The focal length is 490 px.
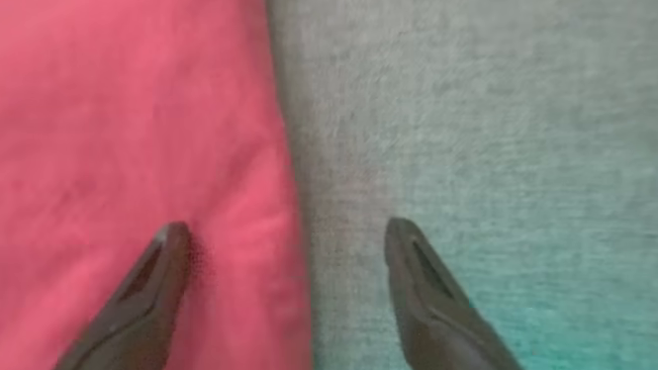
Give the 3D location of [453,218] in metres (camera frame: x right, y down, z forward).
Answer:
(0.027, 0.007, 0.109)

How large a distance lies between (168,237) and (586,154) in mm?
87

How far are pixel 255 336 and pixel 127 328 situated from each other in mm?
26

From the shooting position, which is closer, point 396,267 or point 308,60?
point 396,267

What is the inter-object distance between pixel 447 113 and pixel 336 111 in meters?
0.027

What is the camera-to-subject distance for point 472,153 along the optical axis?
0.112 m

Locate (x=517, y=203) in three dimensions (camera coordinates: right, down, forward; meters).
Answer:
(0.040, 0.004, 0.107)

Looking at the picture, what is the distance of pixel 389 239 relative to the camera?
101 mm

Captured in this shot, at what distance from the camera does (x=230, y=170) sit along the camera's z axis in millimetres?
98

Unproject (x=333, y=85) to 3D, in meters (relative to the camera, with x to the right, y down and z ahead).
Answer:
(0.001, -0.026, 0.126)

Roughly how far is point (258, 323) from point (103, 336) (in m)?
0.030

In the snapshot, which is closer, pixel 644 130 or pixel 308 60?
pixel 644 130

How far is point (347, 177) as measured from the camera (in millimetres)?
118

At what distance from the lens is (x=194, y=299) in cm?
9.5

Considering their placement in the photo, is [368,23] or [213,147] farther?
[368,23]

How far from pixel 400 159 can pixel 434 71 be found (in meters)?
0.023

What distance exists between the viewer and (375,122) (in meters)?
0.120

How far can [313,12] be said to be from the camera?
13.5cm

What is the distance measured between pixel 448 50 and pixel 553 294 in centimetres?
6.0

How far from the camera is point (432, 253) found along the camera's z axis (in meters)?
0.094

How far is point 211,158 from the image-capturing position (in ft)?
0.323
